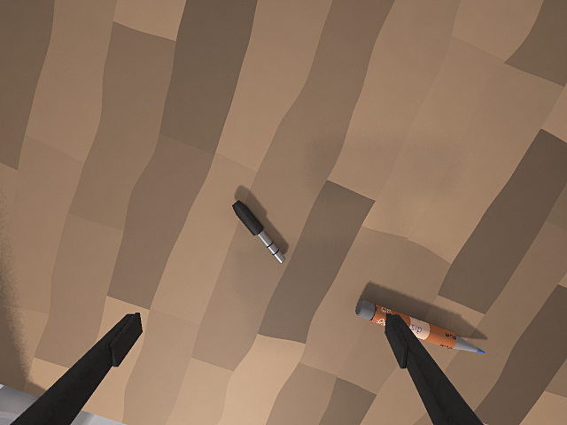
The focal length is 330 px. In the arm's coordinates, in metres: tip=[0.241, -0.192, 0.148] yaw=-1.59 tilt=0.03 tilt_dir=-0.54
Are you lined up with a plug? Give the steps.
Plug: at (257, 229)
Going straight down, the gripper lands at: (275, 217)
Error right in the image ≈ -0.013 m
Error up in the image ≈ -0.006 m
Image right, in the arm's axes = (cos(yaw), sin(yaw)) = (cos(-1.59), sin(-1.59)) = (-0.019, -1.000)
Image up, in the arm's axes = (-sin(yaw), cos(yaw)) = (1.000, -0.019)
Move = error right × image right + error up × image up = -0.013 × (-0.019, -1.000) + (-0.006) × (1.000, -0.019) = (-0.006, 0.013) m
Target = tip + move = (0.241, -0.192) + (-0.006, 0.013) = (0.235, -0.179) m
Distance to move = √((-0.006)² + 0.013²) = 0.014 m
Lined up (within 0.02 m)? 0.014 < 0.02, so yes
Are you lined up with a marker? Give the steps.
Marker: at (416, 326)
Going straight down, the gripper lands at: (275, 217)
Error right in the image ≈ 0.110 m
Error up in the image ≈ -0.085 m
Image right, in the arm's axes = (cos(yaw), sin(yaw)) = (cos(-1.59), sin(-1.59)) = (-0.019, -1.000)
Image up, in the arm's axes = (-sin(yaw), cos(yaw)) = (1.000, -0.019)
Move = error right × image right + error up × image up = 0.110 × (-0.019, -1.000) + (-0.085) × (1.000, -0.019) = (-0.087, -0.108) m
Target = tip + move = (0.241, -0.192) + (-0.087, -0.108) = (0.154, -0.300) m
Distance to move = √((-0.087)² + (-0.108)²) = 0.139 m
Lined up (within 0.02 m)? 0.139 ≥ 0.02, so no
